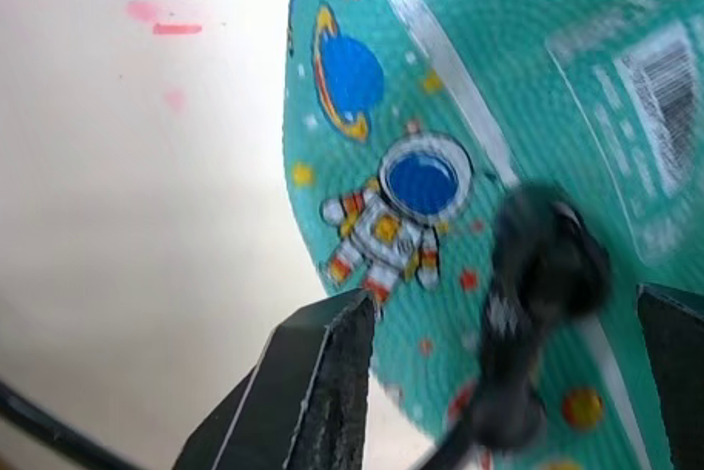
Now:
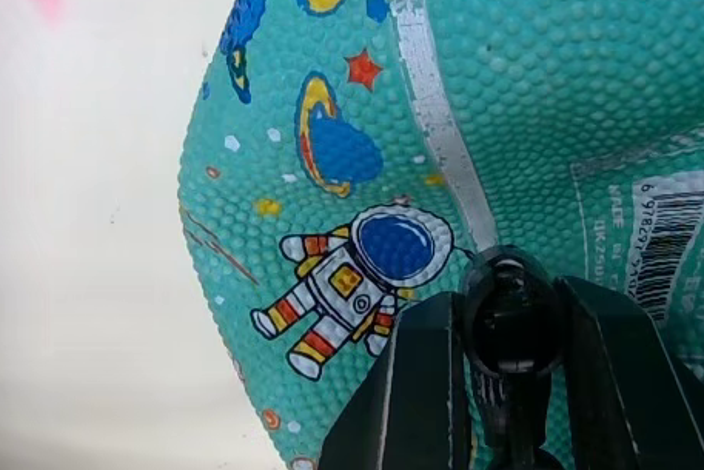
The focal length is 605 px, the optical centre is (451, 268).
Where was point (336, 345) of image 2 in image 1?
[390, 288]
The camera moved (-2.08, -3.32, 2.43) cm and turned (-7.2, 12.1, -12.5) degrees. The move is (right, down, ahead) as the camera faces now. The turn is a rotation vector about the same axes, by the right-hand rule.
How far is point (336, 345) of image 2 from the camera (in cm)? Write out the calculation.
Match in image 1: (390, 288)
Lens distortion: small
Without the rotation = (390, 288) rotated by (7.2, -12.1, 12.5) degrees = (262, 182)
Parallax in y = 182 - 345 = -163 px
Pixels from centre = 182 - 268 = -86 px
Depth = (focal length * move down - pixels from centre * move ahead) / parallax = (605 * (-3.32) - (-86) * 2.43) / (-163) = (-2008.6 - (-208.98)) / (-163) = -1799.62 / (-163) = 11.0 cm
